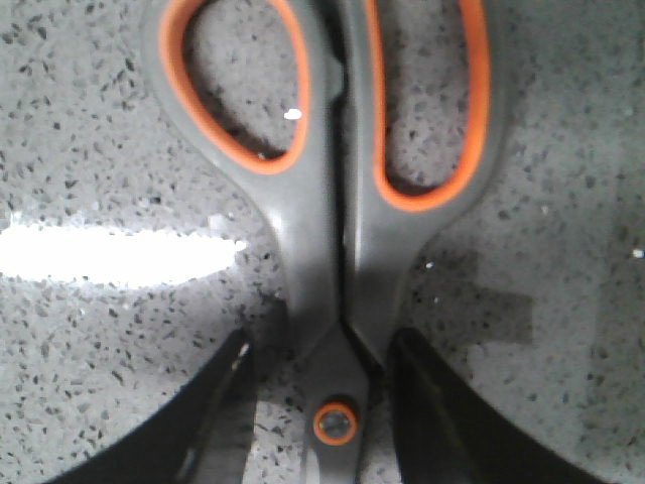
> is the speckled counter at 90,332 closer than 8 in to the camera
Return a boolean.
True
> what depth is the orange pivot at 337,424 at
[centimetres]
12.2
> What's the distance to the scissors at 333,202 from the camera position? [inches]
4.4
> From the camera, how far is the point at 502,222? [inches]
4.8
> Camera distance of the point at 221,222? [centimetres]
12.2
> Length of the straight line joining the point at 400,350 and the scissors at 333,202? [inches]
1.4
